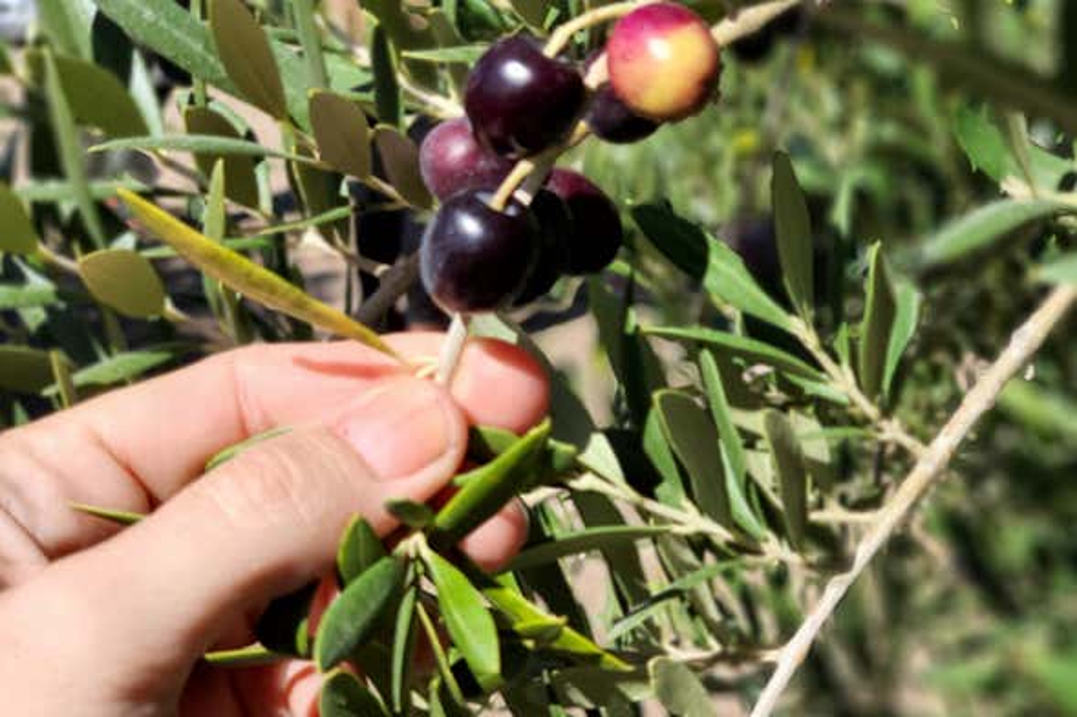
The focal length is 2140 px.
the narrow green leaf @ (247, 275) distance from viewpoint ... 0.257 meters.
the olive stem @ (452, 350) z distance from camera ... 0.267 meters.
camera range to the dark purple olive @ (478, 253) ... 0.242 meters.
closer to viewer the point at (10, 567) vs the point at (178, 529) ... The point at (178, 529).
the point at (668, 498) depth ... 0.293 meters.
viewer distance to the point at (330, 518) ... 0.300 meters.
